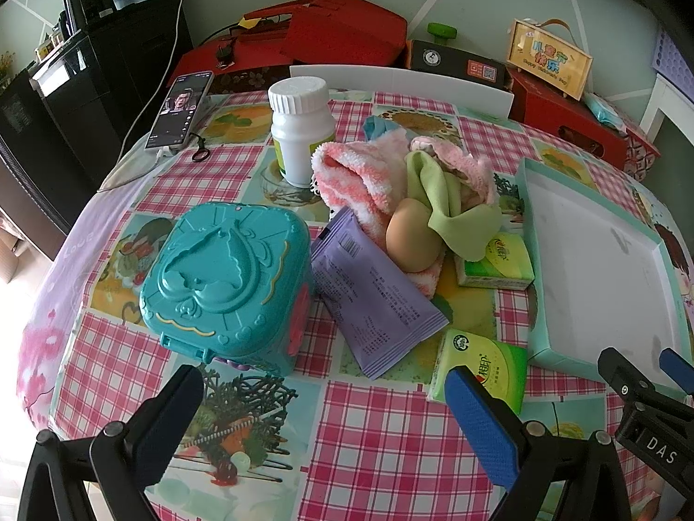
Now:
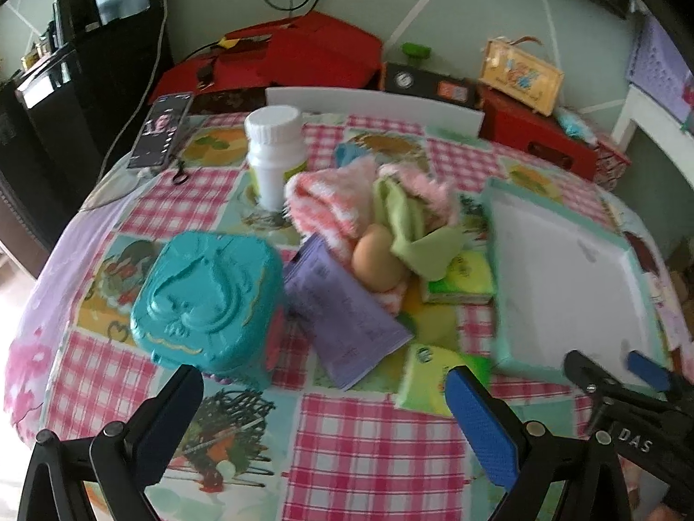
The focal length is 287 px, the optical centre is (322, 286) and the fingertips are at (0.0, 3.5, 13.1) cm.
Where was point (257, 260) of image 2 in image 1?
[280, 233]
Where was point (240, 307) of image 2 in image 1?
[259, 284]
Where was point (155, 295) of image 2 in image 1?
[166, 272]
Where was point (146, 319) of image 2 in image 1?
[156, 297]
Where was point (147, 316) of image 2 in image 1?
[156, 295]
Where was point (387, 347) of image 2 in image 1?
[421, 332]
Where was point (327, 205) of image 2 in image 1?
[357, 176]
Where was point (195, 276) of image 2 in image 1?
[210, 250]
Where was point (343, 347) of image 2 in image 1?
[373, 331]
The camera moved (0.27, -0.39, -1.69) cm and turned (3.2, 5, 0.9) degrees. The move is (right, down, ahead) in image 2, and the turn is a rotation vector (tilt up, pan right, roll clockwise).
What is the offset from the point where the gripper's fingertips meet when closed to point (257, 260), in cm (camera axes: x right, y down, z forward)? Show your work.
Match in image 1: (280, 233)
Lens distortion: too large to triangulate
Estimated depth ≈ 14.9 cm
Right of the camera = (x - centre x) · depth / focal length = (257 - 322) · 14.9 / 287 = -3.4 cm
Down from the camera = (y - centre y) · depth / focal length = (260 - 286) · 14.9 / 287 = -1.3 cm
From the fingertips = (right, down, depth) - fingertips = (-3.4, -1.3, 14.9) - (0.0, 3.5, 13.1) = (-3.4, -4.8, 1.8) cm
Would the fingertips close on that exact spot? no
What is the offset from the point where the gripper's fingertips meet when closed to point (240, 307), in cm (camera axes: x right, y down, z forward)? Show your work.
Match in image 1: (259, 284)
Lens distortion: small
With the camera's turn undone = (259, 284) rotated by (-3.2, -5, -0.9) degrees = (232, 301)
Disparity in x = 232 - 240 = -8 px, too small to triangulate
Estimated depth ≈ 13.5 cm
Right of the camera = (x - centre x) · depth / focal length = (240 - 322) · 13.5 / 287 = -3.9 cm
Down from the camera = (y - centre y) · depth / focal length = (307 - 286) · 13.5 / 287 = 1.0 cm
From the fingertips = (right, down, depth) - fingertips = (-3.9, 1.0, 13.5) - (0.0, 3.5, 13.1) = (-3.9, -2.5, 0.4) cm
Would the fingertips close on that exact spot? no
